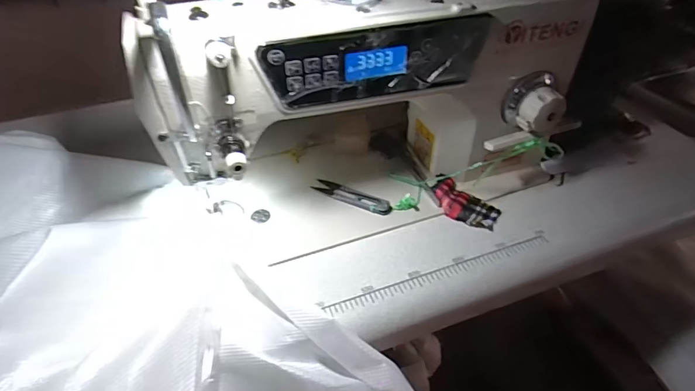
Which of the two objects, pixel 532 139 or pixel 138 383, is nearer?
pixel 138 383

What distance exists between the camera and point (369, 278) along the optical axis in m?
0.42

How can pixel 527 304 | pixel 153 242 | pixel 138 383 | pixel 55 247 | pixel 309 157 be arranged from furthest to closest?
pixel 527 304 > pixel 309 157 > pixel 153 242 > pixel 55 247 > pixel 138 383

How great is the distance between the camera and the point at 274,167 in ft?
1.77

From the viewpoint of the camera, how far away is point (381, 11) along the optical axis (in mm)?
363

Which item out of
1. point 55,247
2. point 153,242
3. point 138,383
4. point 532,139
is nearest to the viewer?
point 138,383

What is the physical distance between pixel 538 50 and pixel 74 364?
468mm

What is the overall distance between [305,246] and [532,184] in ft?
0.91

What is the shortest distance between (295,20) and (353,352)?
0.883 feet

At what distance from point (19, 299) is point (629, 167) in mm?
608

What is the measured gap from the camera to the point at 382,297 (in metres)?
0.41

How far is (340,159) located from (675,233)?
1.442 feet

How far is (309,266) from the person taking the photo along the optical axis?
41.9 cm

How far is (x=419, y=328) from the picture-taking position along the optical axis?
1.322ft

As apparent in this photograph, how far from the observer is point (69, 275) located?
1.076 ft

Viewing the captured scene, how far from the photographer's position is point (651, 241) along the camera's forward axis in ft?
1.94

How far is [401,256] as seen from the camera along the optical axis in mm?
439

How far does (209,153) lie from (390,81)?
0.563ft

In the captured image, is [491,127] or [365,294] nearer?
[365,294]

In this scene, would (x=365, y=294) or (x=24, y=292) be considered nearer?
(x=24, y=292)

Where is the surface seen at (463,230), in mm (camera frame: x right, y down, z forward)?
(122, 37, 458)

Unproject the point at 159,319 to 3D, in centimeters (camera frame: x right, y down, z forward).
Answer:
(-14.7, 9.7, 34.1)

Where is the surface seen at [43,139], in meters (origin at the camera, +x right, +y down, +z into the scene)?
(-0.350, -0.065, 0.501)
